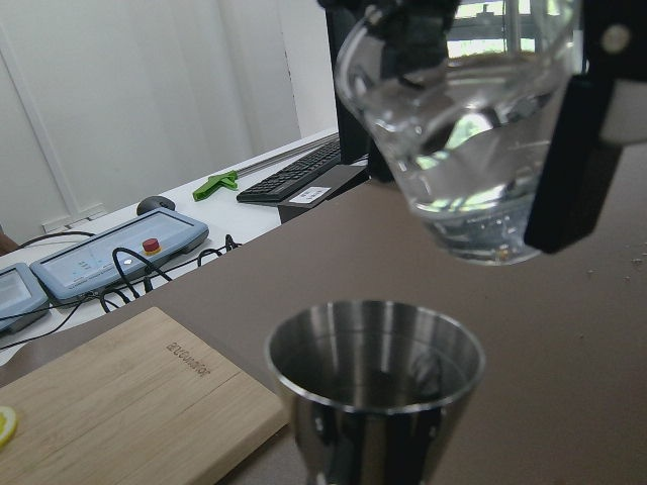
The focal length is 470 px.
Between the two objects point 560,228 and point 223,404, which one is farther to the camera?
point 223,404

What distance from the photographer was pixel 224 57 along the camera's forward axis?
7.687ft

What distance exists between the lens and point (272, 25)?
2119 mm

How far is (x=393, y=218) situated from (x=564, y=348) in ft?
1.06

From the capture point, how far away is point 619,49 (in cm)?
7.7

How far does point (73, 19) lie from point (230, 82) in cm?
74.9

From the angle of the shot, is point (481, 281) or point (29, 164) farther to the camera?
point (29, 164)

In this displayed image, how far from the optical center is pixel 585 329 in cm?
41.1

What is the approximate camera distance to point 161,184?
2.60m

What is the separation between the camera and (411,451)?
11.3cm

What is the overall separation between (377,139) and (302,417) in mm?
70

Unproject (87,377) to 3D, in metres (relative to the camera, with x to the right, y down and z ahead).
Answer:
(-0.218, 0.122, 0.432)

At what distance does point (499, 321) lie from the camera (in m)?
0.44

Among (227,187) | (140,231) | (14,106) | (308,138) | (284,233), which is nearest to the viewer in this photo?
(284,233)

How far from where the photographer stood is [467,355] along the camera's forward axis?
0.11 meters

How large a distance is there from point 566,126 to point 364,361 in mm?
73

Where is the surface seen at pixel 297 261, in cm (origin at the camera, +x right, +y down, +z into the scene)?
(-3.4, 2.1, 60.7)

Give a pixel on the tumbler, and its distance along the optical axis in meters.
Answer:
(467, 152), 0.104 meters
